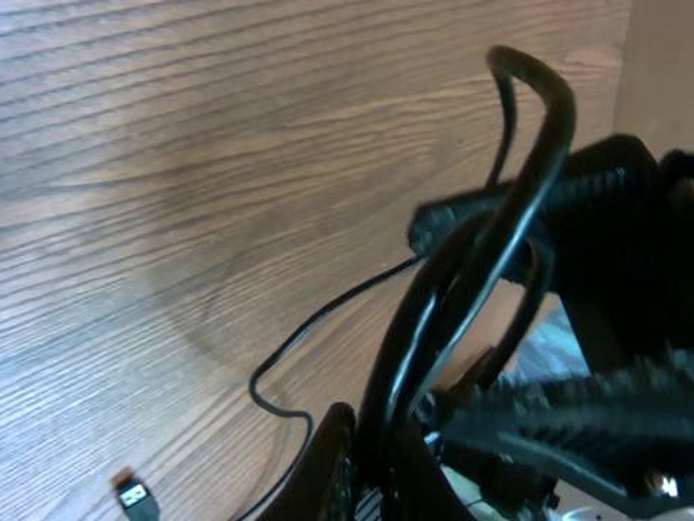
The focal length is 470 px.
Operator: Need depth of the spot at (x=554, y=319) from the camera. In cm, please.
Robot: About 104.7 centimetres.
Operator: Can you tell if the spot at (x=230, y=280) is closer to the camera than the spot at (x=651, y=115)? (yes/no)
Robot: Yes.
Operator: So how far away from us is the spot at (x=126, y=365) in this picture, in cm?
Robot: About 27.2 centimetres.
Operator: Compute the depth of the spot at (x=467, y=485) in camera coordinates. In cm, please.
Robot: About 47.8 centimetres.
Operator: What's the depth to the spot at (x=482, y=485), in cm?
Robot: About 45.8 centimetres.
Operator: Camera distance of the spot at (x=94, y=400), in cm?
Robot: About 26.4 centimetres.
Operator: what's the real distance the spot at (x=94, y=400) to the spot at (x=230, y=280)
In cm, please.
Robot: About 10.0 centimetres.
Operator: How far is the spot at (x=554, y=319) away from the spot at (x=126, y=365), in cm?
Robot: About 98.3 centimetres.
